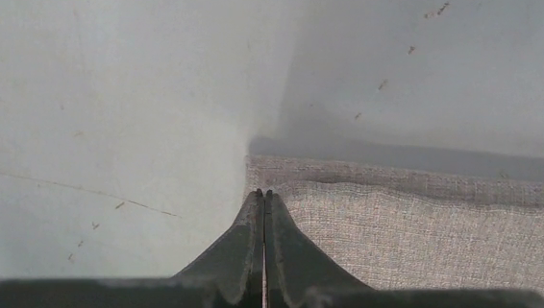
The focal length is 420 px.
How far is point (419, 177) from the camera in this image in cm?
15.7

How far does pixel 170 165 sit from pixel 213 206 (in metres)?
0.026

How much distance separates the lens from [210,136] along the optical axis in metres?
0.172

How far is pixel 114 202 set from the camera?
193 millimetres

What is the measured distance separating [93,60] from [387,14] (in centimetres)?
11.8

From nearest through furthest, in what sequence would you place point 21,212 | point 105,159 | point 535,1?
point 535,1
point 105,159
point 21,212

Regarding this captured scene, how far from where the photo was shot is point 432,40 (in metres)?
0.144

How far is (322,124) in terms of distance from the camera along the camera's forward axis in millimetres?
161

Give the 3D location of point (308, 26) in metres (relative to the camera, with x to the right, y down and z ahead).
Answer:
(0.013, -0.046, 0.151)

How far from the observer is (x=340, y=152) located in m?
0.163

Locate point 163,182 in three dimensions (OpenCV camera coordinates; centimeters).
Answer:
(-4.8, 1.3, 18.4)

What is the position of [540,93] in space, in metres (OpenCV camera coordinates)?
(0.093, -0.021, 0.142)

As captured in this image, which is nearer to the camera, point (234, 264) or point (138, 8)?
point (234, 264)

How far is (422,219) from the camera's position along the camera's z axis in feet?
0.523

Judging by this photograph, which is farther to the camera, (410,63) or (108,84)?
(108,84)

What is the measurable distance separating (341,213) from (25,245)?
0.165 meters

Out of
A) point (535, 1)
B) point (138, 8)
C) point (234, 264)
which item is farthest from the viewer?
point (138, 8)

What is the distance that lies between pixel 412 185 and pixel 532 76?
0.181 ft

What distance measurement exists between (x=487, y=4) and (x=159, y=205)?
152 millimetres

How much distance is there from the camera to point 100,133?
182mm

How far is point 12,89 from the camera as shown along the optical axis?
18.4 cm

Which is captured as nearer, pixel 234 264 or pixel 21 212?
pixel 234 264

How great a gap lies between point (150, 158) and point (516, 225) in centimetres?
14.9
